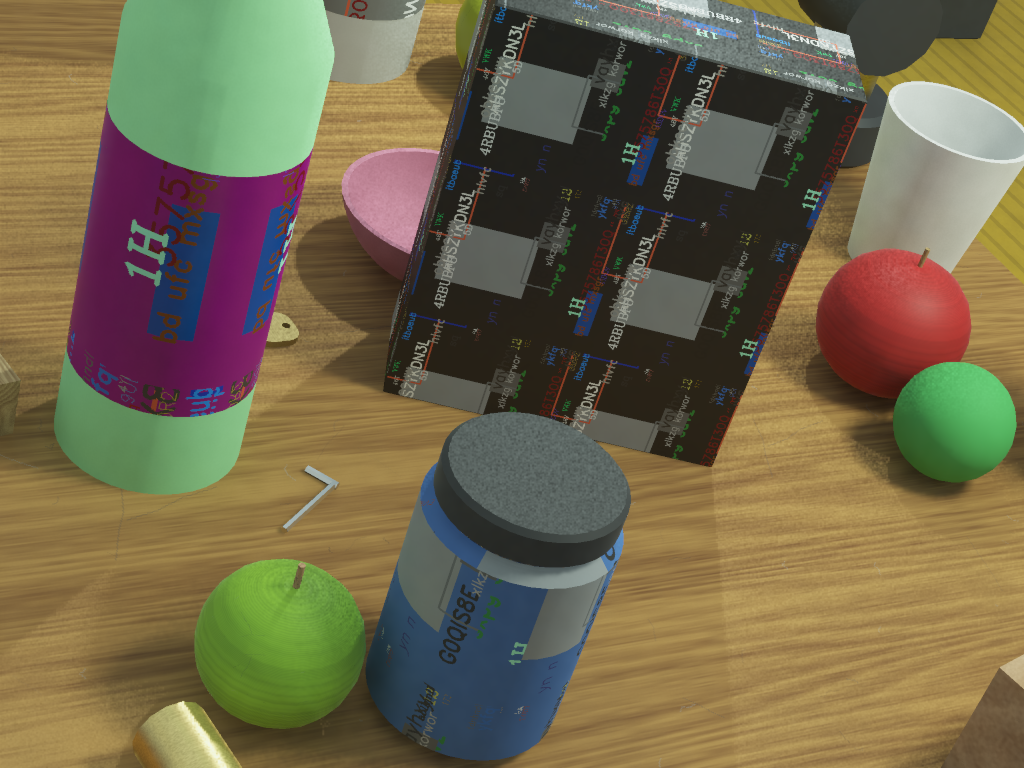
depth of the hex key at [315, 500] ... 785 millimetres.
depth of the cup at [933, 176] ... 1010 millimetres.
the jar at [497, 585] camera distance ... 642 millimetres.
depth of the surface at [663, 177] ... 792 millimetres.
which nearer the surface at [837, 359] vs the surface at [587, 258] ... The surface at [587, 258].
